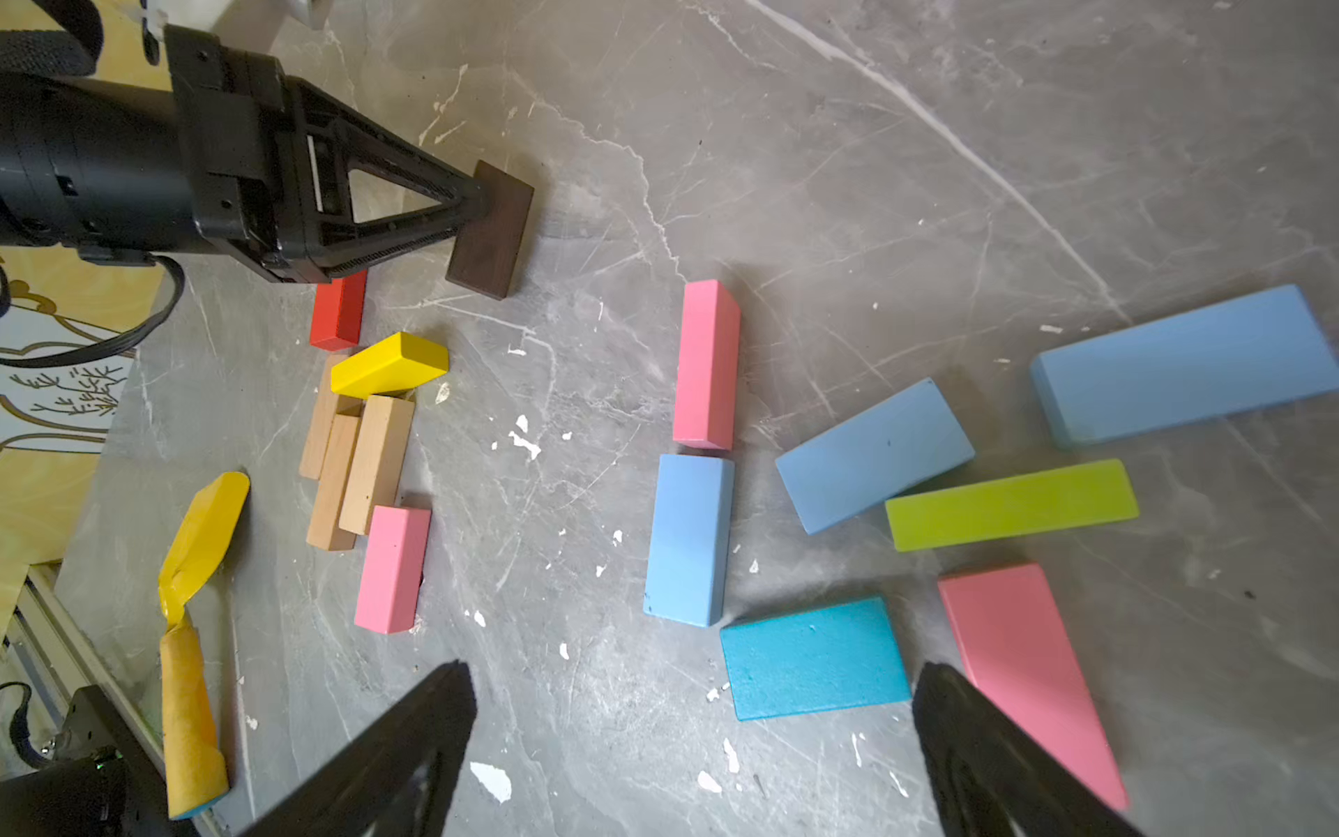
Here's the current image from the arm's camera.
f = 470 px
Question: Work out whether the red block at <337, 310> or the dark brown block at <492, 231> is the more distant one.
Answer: the red block

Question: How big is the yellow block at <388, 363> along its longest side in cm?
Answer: about 7.0 centimetres

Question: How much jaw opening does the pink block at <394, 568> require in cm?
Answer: about 3.2 centimetres

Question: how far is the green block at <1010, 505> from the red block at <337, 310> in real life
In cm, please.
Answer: about 38.0 centimetres

